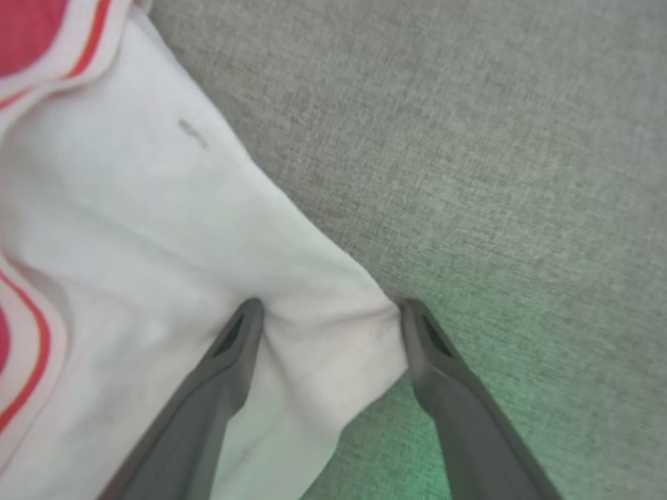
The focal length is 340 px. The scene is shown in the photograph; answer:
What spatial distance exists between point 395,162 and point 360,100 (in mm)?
18

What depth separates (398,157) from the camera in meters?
0.086

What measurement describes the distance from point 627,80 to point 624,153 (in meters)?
0.021

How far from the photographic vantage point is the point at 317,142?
0.085 meters

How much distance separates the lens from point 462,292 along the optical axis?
8.7 cm

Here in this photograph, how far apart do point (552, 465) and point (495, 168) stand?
7.8cm

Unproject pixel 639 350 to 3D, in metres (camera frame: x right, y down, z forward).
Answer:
(0.080, 0.026, 0.091)

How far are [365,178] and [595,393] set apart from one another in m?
0.082

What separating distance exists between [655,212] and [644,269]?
16 mm

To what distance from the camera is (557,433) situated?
89mm

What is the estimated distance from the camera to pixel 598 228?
3.57 inches

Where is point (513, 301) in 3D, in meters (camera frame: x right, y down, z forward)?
(0.045, 0.013, 0.088)

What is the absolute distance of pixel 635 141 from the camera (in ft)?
0.304

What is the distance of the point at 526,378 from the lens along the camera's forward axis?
3.48 inches

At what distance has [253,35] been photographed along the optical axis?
84 mm

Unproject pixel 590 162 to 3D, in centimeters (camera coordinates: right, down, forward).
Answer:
(6.7, -2.3, 9.1)

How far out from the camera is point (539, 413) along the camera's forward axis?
0.089m
